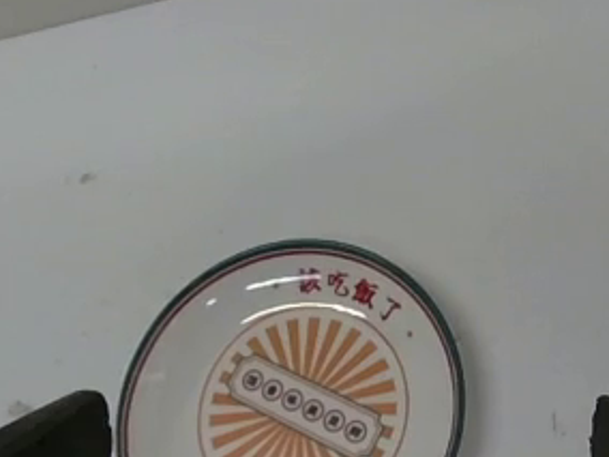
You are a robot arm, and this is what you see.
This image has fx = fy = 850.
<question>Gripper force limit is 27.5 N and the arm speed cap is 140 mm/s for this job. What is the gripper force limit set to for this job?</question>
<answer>27.5 N</answer>
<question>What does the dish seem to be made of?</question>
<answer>It seems to be made of a glossy material such as ceramic or melamine.</answer>
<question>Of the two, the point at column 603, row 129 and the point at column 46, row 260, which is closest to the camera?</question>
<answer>point at column 603, row 129</answer>
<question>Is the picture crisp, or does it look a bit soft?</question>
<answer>It looks a bit soft, with fine details slightly blurred.</answer>
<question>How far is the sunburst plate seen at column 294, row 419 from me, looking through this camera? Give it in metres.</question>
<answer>0.471</answer>
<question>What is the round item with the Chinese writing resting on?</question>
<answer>A white surface</answer>
